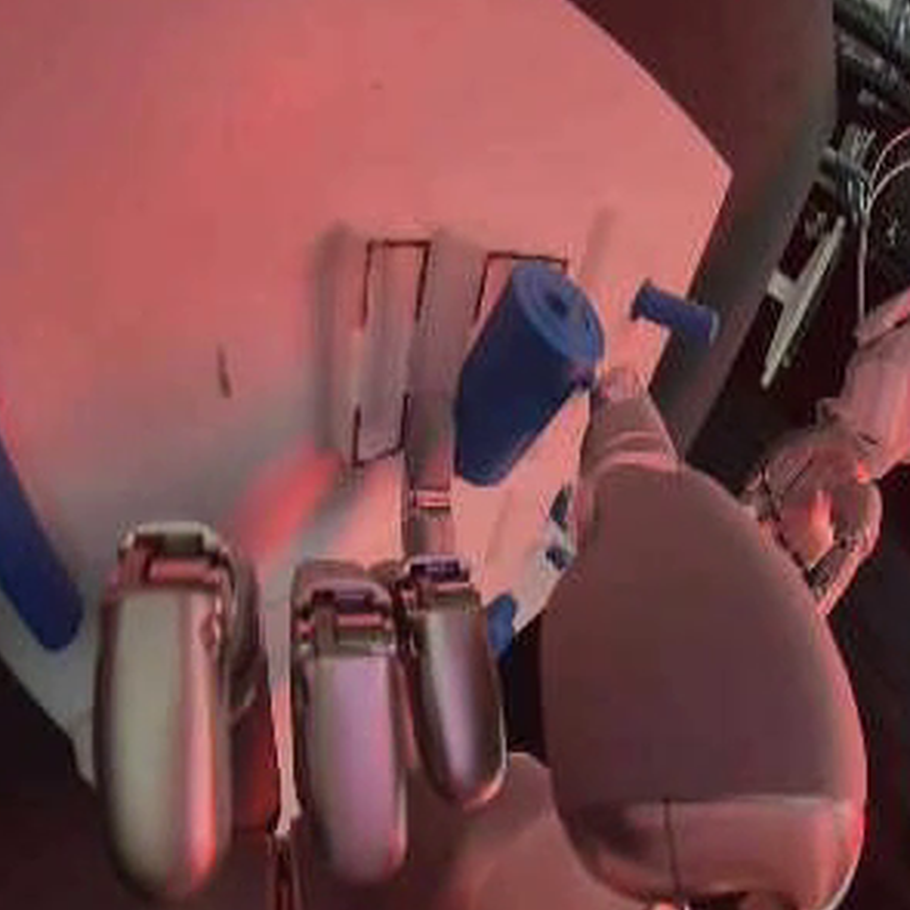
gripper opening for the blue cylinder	3 centimeters
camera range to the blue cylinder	11 centimeters
